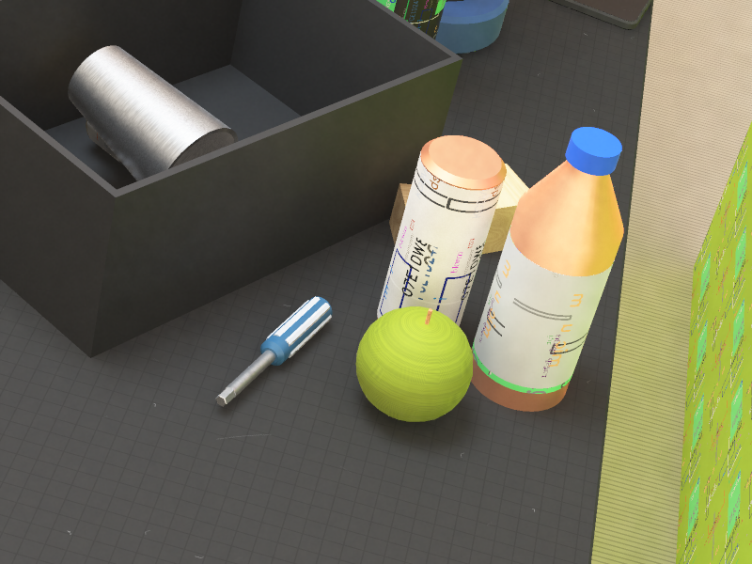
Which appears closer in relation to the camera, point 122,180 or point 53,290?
point 53,290

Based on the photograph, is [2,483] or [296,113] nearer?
[2,483]

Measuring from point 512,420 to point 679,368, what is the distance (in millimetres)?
1490

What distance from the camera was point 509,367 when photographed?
114.9cm

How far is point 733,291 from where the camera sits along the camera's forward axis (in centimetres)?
242.2

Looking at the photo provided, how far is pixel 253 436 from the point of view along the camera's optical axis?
1099 mm

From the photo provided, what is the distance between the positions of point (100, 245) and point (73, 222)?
2.4cm

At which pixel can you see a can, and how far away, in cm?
(444, 227), 112.9 cm

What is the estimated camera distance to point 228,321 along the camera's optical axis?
1.18 metres

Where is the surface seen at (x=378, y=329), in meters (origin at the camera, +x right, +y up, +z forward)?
(0.001, -0.028, 1.113)

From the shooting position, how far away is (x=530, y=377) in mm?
1150

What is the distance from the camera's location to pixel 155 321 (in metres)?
1.15

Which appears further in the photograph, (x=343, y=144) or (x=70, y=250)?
(x=343, y=144)

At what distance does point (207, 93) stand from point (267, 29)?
63 millimetres

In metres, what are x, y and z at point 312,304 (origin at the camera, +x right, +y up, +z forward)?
(-0.040, -0.014, 1.176)

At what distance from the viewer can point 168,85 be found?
46.36 inches

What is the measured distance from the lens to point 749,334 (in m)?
2.24

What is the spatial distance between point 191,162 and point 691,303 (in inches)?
68.53

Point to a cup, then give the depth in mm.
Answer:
(143, 114), 1155 mm
